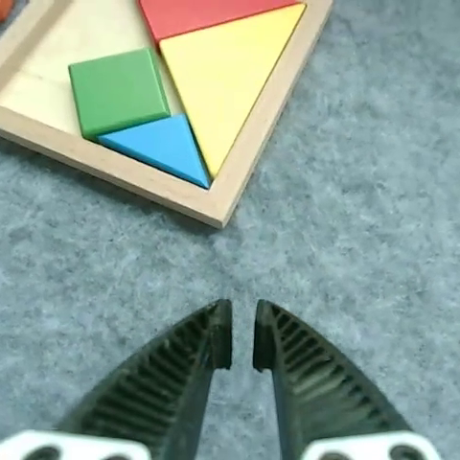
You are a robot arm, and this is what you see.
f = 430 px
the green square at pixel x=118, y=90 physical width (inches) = 1.4
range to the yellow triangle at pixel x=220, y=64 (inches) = 7.1
